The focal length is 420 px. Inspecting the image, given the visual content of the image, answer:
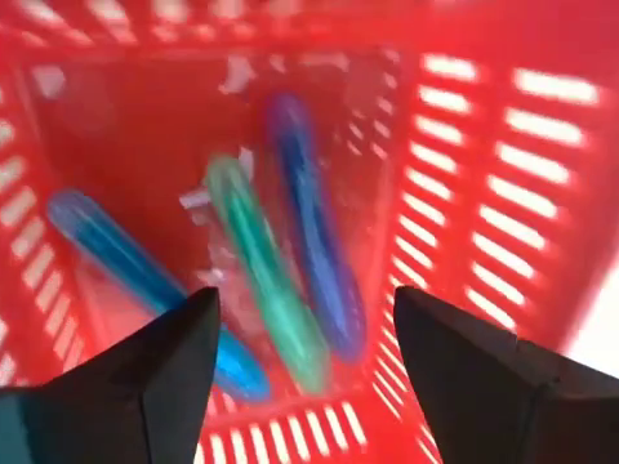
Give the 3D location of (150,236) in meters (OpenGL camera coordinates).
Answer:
(-0.040, -0.001, -0.101)

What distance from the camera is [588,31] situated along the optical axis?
0.221 ft

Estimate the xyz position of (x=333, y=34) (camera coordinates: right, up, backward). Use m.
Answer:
(0.005, 0.043, -0.091)

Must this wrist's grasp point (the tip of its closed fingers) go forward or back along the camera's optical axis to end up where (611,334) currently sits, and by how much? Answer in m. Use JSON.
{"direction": "forward", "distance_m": 0.100}

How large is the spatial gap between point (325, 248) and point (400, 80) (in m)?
0.047

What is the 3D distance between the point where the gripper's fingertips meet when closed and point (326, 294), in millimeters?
15

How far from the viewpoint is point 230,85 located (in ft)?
0.297

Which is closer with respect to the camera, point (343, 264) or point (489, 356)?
point (489, 356)

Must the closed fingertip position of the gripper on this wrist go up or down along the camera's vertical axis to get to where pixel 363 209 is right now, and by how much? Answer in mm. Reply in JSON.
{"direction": "up", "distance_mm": 26}

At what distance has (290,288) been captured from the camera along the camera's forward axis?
0.119 meters

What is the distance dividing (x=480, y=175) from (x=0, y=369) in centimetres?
10.1

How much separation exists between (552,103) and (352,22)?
43mm

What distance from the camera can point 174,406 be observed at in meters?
0.069

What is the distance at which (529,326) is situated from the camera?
94 mm

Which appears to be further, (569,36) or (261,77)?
(261,77)

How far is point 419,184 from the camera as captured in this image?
0.111 metres

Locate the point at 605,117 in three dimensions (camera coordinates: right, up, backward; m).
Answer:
(0.047, 0.018, -0.071)

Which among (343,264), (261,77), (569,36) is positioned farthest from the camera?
(343,264)

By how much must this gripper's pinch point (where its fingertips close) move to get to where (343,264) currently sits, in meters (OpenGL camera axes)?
(0.009, 0.010, -0.013)

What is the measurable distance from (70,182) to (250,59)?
4.8cm

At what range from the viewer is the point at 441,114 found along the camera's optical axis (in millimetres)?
99

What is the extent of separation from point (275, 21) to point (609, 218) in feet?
0.235

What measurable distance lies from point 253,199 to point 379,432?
0.099 meters

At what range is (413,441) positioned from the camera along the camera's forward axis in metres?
0.139

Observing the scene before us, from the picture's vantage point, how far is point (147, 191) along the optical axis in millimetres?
96

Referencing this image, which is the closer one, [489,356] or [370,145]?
[489,356]

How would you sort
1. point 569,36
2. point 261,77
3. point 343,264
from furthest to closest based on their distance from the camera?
point 343,264
point 261,77
point 569,36
